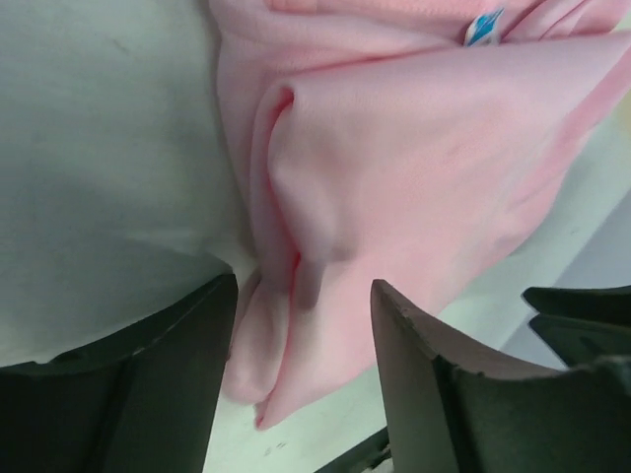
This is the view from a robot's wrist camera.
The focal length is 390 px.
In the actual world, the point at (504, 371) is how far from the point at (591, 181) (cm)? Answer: From the point at (504, 371) to the point at (591, 181) it is 46.9 cm.
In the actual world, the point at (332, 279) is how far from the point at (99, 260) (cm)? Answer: From the point at (332, 279) to the point at (99, 260) it is 8.3 cm.
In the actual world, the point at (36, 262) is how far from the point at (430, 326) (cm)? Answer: From the point at (36, 262) to the point at (430, 326) it is 10.1 cm.
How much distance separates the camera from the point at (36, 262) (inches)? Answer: From the viewpoint of this photo, the point at (36, 262) is 3.9 in away.
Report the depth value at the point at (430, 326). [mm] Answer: The point at (430, 326) has a depth from the camera of 94 mm.
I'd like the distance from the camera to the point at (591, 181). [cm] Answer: In camera coordinates, the point at (591, 181) has a depth of 42.9 cm.
